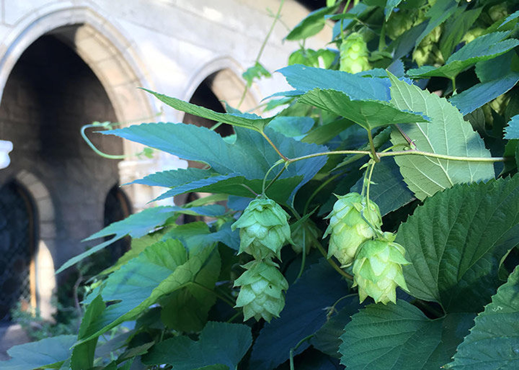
| distance camera to the hop cone at pixel (380, 269) | 0.36 meters. |
| camera depth of the large green leaf at pixel (228, 154) | 0.47 meters. |
| depth reading for the green stem at pixel (444, 156) | 0.41 meters. |
| depth of the green hop cone at pixel (351, 226) | 0.37 meters. |
| the point at (471, 165) distance from viewpoint | 0.41 meters. |
| measured depth of the point at (430, 223) | 0.39 meters. |
| the point at (384, 261) camera distance | 0.36 meters. |
| the point at (442, 155) range from camera | 0.41 meters. |
